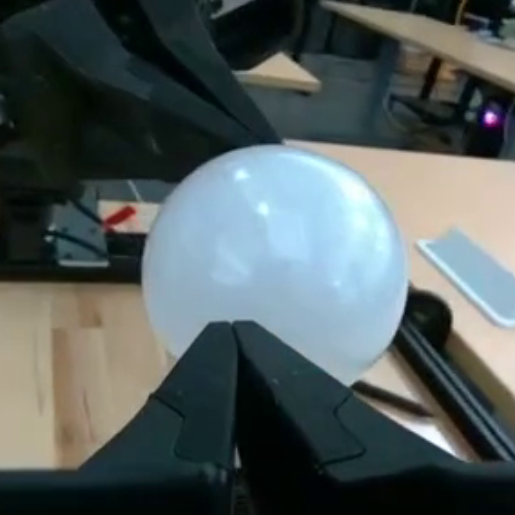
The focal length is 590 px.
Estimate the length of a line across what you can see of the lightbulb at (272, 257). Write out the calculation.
Real size ≈ 6.3 cm
Opposite edges: (148, 238), (406, 279)
Size in pixels = √((406 − 148)² + (279 − 238)²) = 261 px
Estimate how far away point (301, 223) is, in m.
0.132
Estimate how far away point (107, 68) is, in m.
0.162
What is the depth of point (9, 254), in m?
0.567
